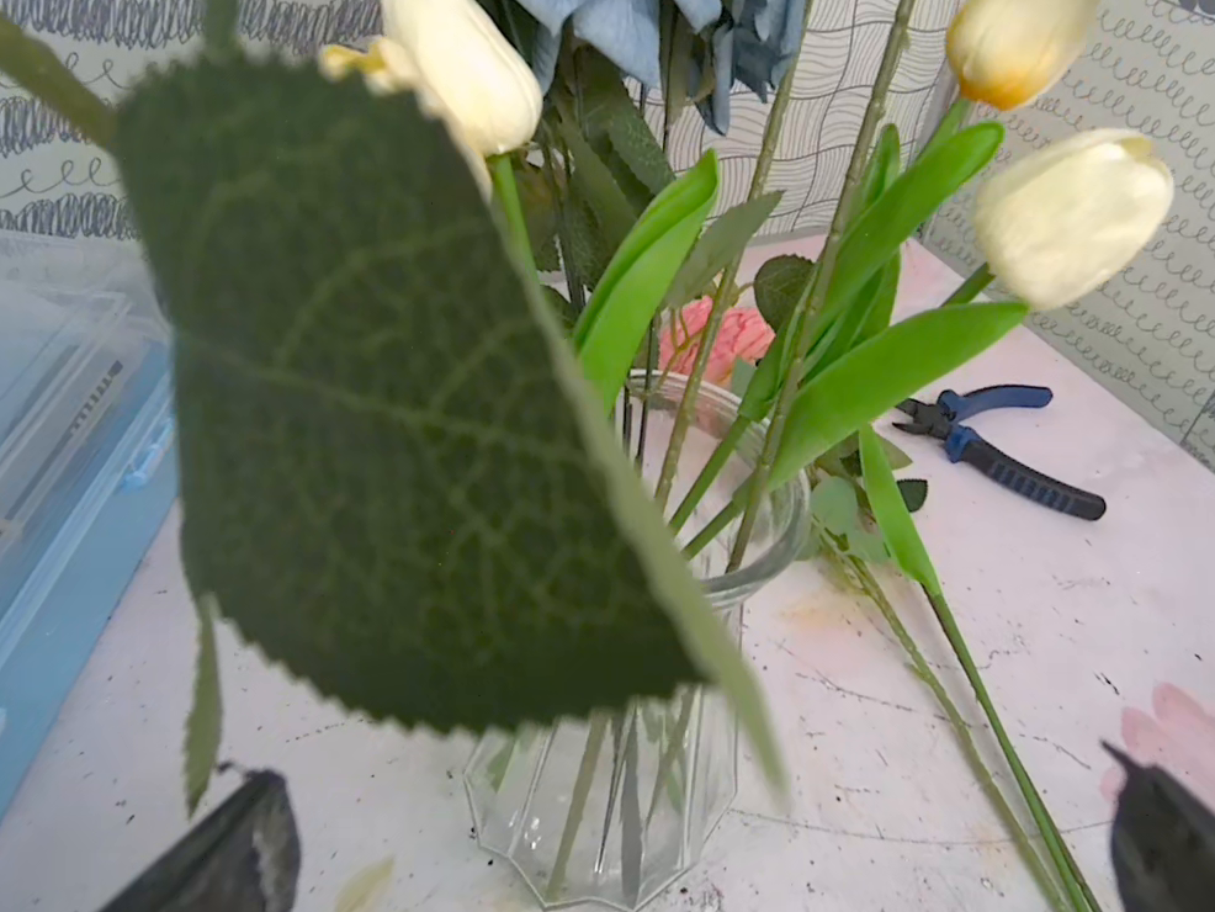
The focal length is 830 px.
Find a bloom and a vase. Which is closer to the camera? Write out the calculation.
Bloom: pixel (1071, 212), depth ~ 18.9 cm
Vase: pixel (569, 834), depth ~ 29.5 cm
Depths: 18.9 < 29.5
Closer: bloom
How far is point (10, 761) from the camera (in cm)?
30.0
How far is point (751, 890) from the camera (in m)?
0.34
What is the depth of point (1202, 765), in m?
0.43
